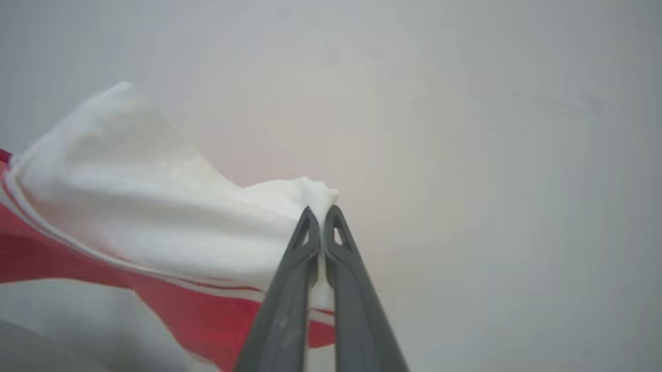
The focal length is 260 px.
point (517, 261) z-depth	370 mm
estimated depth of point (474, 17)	330 mm
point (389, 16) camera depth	346 mm
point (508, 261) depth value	370 mm
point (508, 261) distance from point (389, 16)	393 mm
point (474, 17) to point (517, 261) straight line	351 mm
